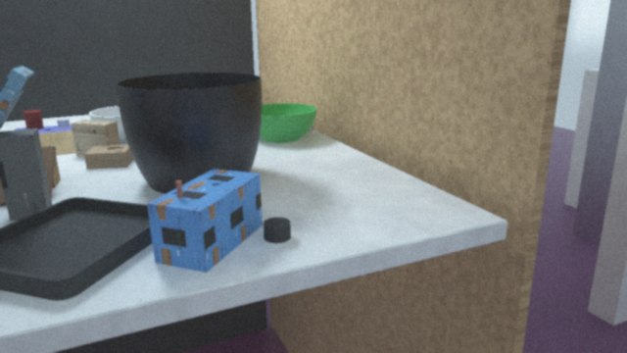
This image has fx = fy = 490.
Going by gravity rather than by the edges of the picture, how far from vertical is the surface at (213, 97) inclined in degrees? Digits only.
0
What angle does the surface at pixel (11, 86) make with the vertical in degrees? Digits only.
0
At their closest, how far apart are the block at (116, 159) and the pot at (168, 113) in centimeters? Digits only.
7
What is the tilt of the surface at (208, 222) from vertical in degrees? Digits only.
0
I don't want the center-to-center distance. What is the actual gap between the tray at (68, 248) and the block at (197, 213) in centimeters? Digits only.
3
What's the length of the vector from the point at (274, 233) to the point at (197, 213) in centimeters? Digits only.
12
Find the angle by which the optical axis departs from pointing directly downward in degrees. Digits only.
72
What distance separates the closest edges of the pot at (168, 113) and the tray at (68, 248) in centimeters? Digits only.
8
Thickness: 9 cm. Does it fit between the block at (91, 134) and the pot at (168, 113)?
Yes
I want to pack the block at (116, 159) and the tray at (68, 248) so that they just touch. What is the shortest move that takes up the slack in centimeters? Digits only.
22
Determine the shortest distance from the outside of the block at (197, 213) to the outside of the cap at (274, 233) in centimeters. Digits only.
2
